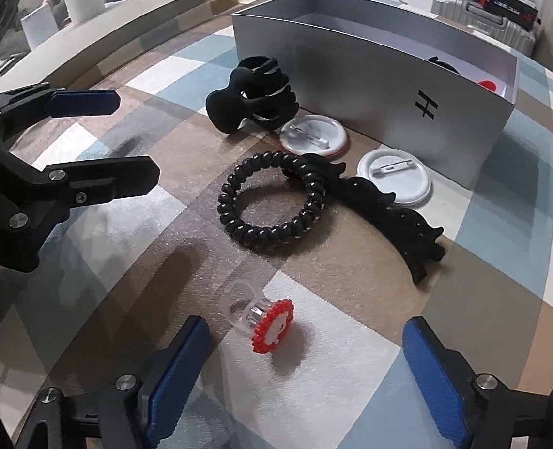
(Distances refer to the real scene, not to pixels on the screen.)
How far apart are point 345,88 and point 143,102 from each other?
0.173 metres

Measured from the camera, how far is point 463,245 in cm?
13.1

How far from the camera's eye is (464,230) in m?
0.135

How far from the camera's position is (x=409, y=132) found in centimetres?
15.3

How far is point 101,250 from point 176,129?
0.099 meters

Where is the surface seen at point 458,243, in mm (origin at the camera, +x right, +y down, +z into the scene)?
(93, 9, 132)

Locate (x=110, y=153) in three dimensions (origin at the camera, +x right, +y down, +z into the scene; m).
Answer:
(-0.126, -0.054, 0.195)

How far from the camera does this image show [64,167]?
98 millimetres

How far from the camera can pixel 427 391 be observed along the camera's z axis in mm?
78

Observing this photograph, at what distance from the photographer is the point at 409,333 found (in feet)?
0.328

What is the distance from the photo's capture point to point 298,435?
94 millimetres

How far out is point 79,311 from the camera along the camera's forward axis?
0.426ft

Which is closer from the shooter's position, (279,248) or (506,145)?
(279,248)

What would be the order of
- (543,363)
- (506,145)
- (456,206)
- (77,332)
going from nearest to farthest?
(543,363) < (77,332) < (456,206) < (506,145)

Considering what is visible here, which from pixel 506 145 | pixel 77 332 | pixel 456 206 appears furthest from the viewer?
pixel 506 145

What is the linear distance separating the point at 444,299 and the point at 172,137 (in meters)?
0.193

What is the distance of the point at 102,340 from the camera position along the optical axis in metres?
0.120

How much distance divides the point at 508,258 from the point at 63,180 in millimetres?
209

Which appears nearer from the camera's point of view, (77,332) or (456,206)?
(77,332)

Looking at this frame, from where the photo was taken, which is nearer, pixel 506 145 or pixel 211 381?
pixel 211 381

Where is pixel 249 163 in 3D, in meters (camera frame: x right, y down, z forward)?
(-0.014, -0.031, 0.151)

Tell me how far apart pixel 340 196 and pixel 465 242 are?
7.1 cm

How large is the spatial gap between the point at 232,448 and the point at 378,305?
8.7cm
